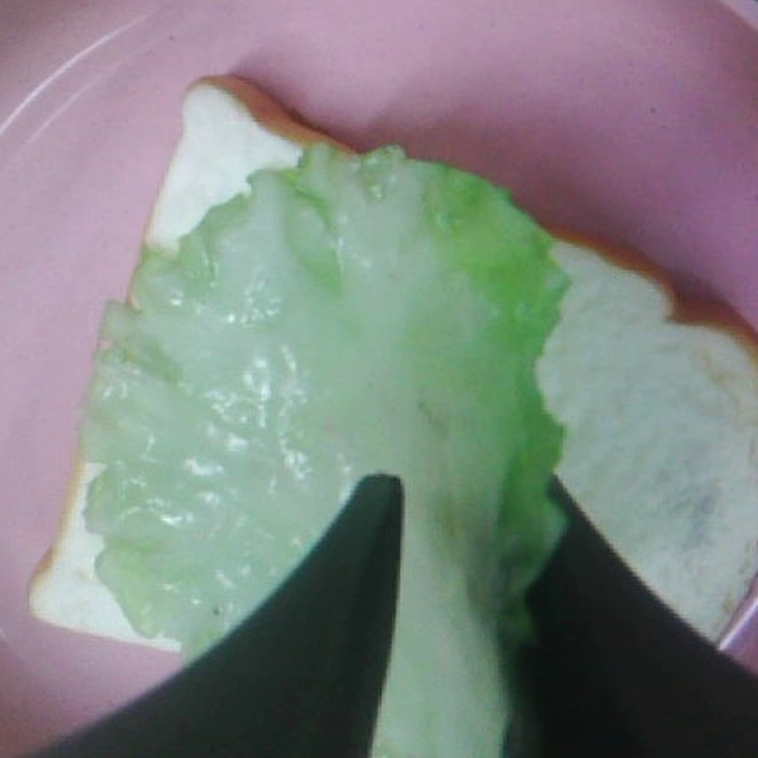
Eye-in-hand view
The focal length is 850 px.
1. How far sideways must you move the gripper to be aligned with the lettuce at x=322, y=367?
19 millimeters left
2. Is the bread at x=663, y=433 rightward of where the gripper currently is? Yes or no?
yes
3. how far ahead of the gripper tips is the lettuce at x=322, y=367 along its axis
approximately 11 millimeters
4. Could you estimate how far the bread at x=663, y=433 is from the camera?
approximately 154 millimeters
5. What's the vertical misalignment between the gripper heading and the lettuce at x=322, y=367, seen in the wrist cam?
22 millimeters up
